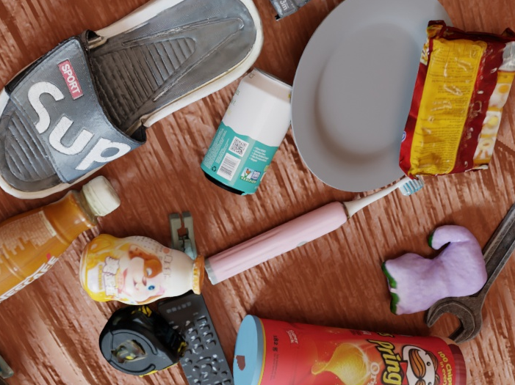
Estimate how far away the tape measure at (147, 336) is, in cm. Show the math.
Edges: (98, 342), (185, 342)
Physical size ≈ 8.3 cm
Size in pixels = 185 - 98 = 87 px
Focal length ≈ 670 px
Depth = focal length · physical size / size in pixels = 670 · 8.3 / 87 = 63.9 cm
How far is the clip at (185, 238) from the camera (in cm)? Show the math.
Edges: (183, 211), (191, 259)
Physical size ≈ 4.6 cm
Size in pixels = √((191 - 183)² + (259 - 211)²) = 49 px
Depth = focal length · physical size / size in pixels = 670 · 4.6 / 49 = 62.9 cm
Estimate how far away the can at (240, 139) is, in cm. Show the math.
Edges: (276, 78), (223, 189)
Physical size ≈ 10.6 cm
Size in pixels = √((276 - 223)² + (189 - 78)²) = 123 px
Depth = focal length · physical size / size in pixels = 670 · 10.6 / 123 = 57.7 cm
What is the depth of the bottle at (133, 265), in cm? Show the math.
Edges: (79, 266), (202, 274)
Physical size ≈ 11.2 cm
Size in pixels = √((202 - 79)² + (274 - 266)²) = 123 px
Depth = focal length · physical size / size in pixels = 670 · 11.2 / 123 = 61.0 cm
